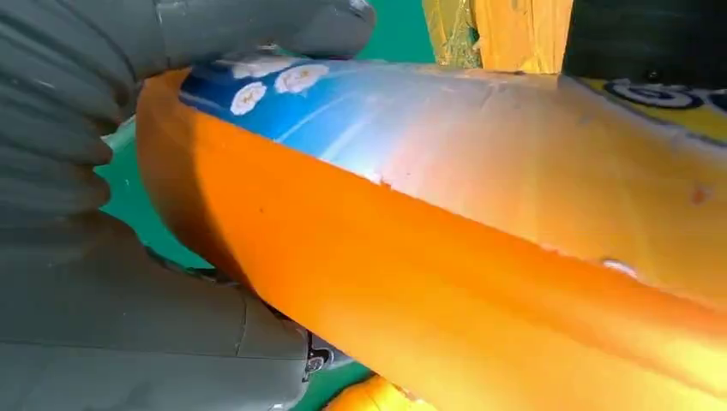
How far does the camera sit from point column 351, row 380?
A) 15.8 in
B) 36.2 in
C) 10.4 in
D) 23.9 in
A
